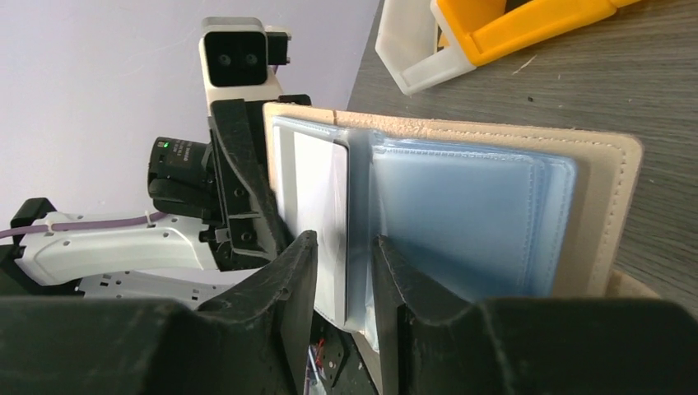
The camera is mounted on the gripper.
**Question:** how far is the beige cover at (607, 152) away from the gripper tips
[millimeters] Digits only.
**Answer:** 97

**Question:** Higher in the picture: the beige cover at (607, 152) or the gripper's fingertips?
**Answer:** the beige cover at (607, 152)

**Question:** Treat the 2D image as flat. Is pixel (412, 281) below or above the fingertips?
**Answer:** below

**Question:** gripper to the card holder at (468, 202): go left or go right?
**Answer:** right

